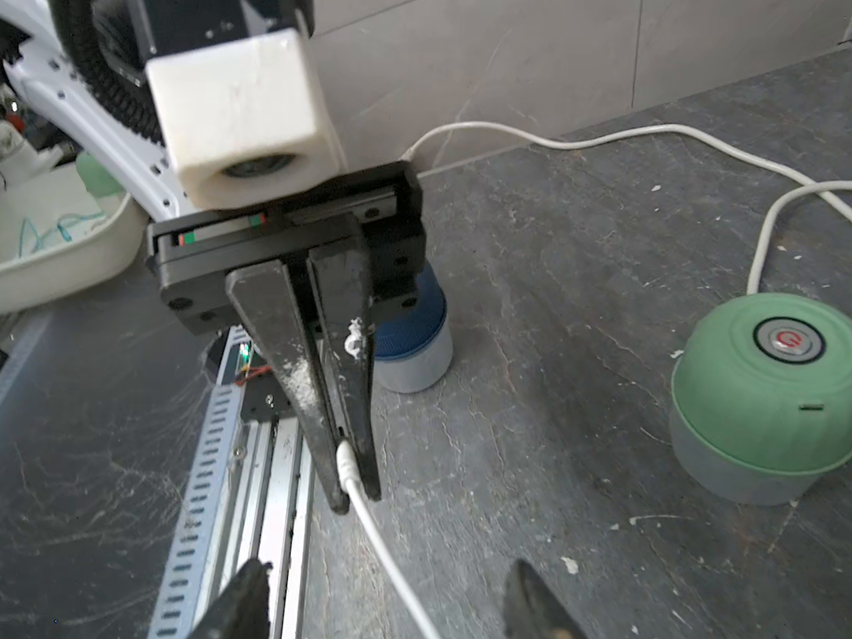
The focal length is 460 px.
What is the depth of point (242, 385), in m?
0.488
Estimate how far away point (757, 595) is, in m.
0.266
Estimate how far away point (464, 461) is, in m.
0.370
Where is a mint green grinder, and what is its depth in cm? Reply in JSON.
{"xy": [778, 380], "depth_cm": 22.8}
